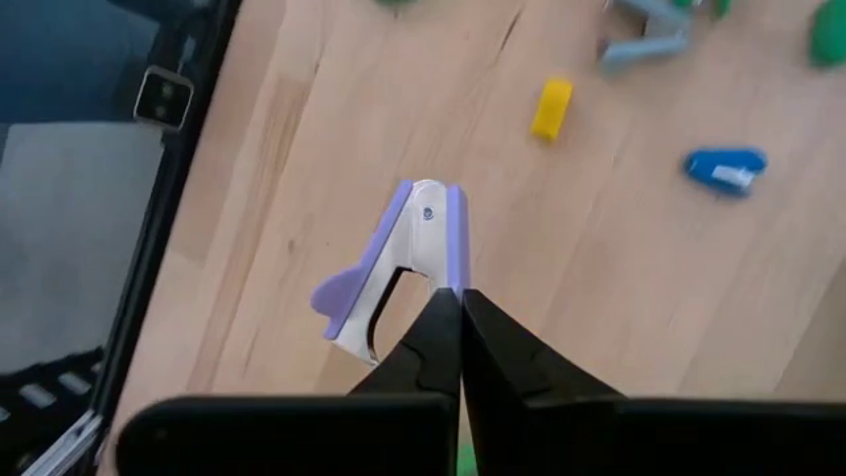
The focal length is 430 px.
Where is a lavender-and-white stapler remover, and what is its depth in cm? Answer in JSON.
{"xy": [395, 270], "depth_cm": 13.1}
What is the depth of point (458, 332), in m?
0.080
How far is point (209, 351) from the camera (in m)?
0.379
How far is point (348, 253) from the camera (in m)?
0.340
